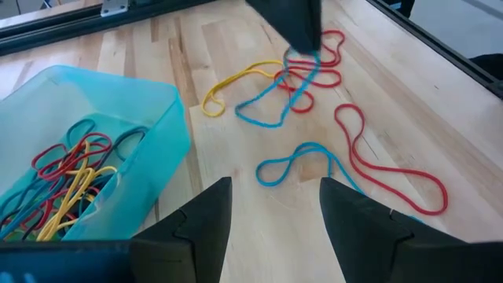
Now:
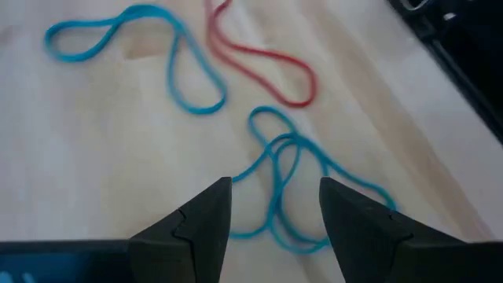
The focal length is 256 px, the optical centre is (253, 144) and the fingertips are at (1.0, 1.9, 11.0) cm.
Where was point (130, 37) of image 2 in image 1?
[301, 166]
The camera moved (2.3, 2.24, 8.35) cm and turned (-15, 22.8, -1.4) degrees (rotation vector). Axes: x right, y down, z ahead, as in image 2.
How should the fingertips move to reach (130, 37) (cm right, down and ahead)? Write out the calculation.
In image 1: (301, 166)
Lens distortion: small
With the camera's turn undone = (301, 166) rotated by (15, -22.8, 1.4) degrees = (197, 97)
Parallax in x = 197 - 130 = 67 px
Pixels from centre = 197 - 253 = -56 px
Depth = (focal length * move right - pixels from centre * move ahead) / parallax = (256 * 2.3 - (-56) * 8.35) / 67 = (588.8 - (-467.6)) / 67 = 1056.4 / 67 = 15.8 cm
Right of the camera = (x - centre x) * depth / focal length = (130 - 253) * 15.8 / 256 = -7.6 cm
Down from the camera = (y - centre y) * depth / focal length = (37 - 144) * 15.8 / 256 = -6.6 cm
From the fingertips = (right, down, depth) - fingertips = (-7.6, -6.6, 15.8) - (1.0, 1.9, 11.0) = (-8.6, -8.5, 4.8) cm
Between the fingers? no
